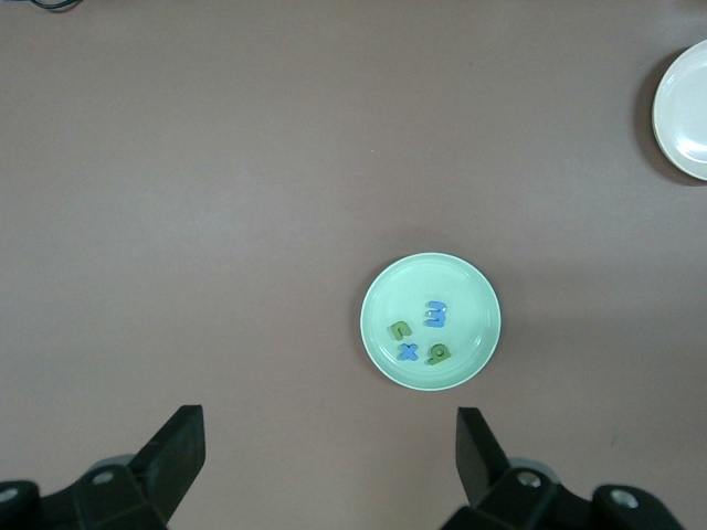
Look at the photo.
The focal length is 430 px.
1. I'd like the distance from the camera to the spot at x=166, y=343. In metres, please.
0.645 m from the camera.
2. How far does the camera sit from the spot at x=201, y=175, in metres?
0.626 m.
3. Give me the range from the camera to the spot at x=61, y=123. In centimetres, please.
62.3 cm, roughly.
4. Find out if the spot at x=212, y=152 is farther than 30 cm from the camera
Yes
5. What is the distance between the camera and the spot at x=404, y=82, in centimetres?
61.4 cm.
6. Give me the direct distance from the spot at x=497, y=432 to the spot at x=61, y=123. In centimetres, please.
Somewhere around 79.8 cm.
